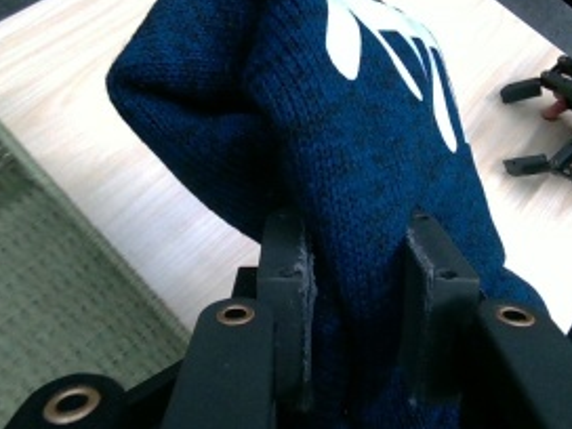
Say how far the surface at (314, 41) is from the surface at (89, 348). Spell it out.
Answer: thirty-four centimetres
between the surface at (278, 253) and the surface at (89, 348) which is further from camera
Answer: the surface at (89, 348)
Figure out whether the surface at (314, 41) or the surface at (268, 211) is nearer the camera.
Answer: the surface at (314, 41)
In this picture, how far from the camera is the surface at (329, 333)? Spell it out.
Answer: nine centimetres
